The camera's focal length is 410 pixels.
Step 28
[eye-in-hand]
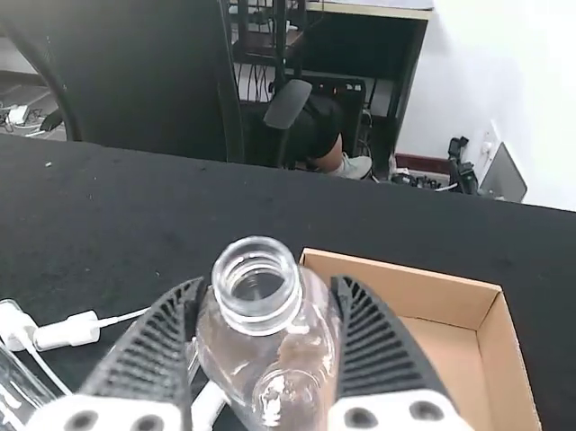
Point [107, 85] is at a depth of 0.743 m.
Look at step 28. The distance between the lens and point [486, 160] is 1.322 m.
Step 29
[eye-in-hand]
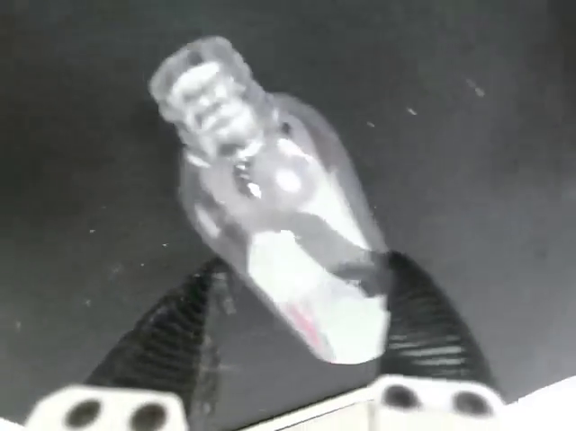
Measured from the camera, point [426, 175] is 0.154 m away.
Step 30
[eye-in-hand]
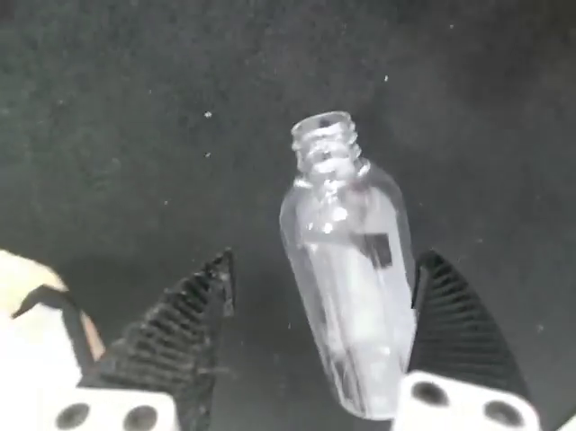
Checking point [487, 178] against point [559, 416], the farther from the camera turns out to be point [559, 416].
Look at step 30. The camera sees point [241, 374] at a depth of 0.193 m.
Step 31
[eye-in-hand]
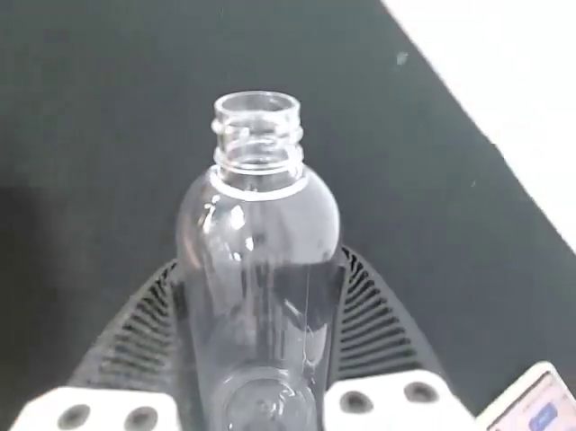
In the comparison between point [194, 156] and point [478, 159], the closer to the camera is point [194, 156].
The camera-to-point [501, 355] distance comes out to 0.233 m.
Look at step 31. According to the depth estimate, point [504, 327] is 0.244 m from the camera.
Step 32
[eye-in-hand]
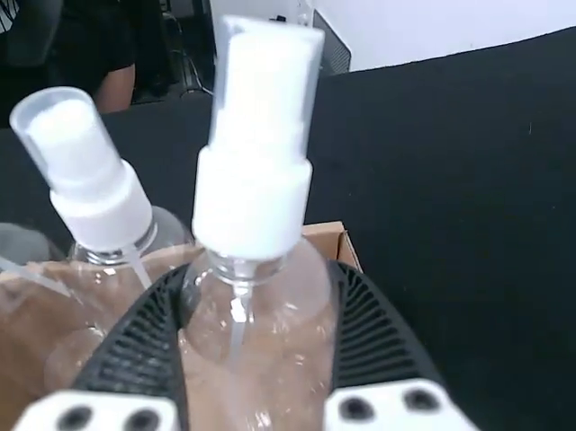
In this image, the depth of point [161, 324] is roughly 0.100 m.
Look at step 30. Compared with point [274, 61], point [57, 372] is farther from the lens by 0.044 m.
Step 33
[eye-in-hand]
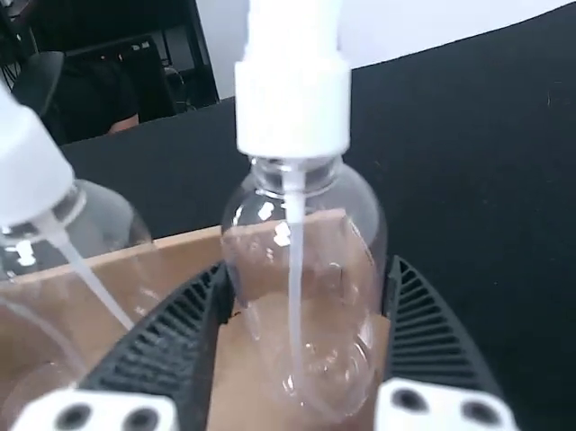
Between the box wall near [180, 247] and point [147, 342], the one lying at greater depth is the box wall near [180, 247].
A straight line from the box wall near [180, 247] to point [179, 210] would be 0.085 m long.
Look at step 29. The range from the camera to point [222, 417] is 0.236 m.
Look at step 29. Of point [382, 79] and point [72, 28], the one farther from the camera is point [382, 79].
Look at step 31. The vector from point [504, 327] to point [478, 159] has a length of 0.125 m.
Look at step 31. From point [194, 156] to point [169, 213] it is 0.039 m.
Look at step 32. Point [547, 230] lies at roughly 0.227 m from the camera.
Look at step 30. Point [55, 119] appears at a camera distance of 0.140 m.
